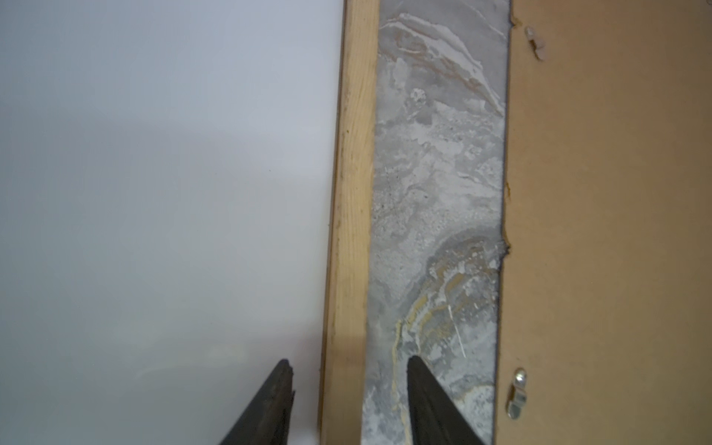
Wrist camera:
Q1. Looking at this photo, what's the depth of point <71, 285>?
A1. approx. 98 mm

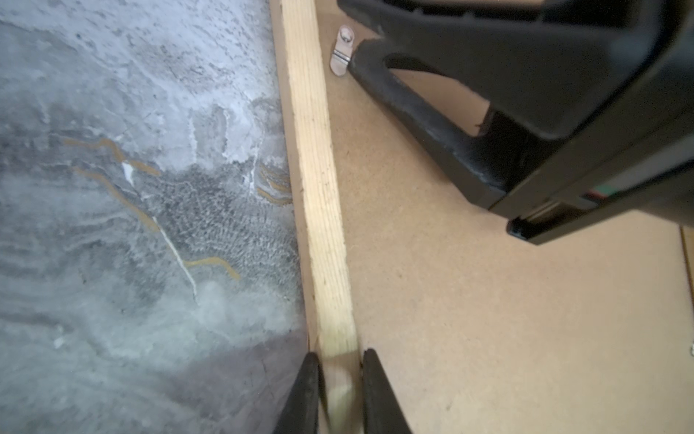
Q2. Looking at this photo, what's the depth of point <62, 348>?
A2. approx. 74 mm

